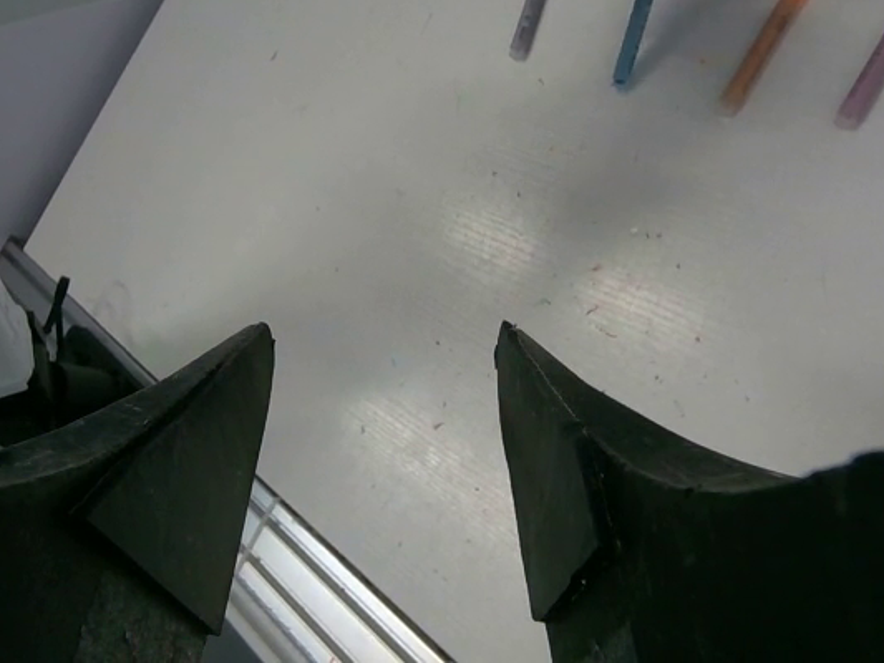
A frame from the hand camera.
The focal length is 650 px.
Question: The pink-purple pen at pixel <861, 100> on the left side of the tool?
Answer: No

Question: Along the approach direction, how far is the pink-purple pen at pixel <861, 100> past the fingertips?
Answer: 22.3 centimeters

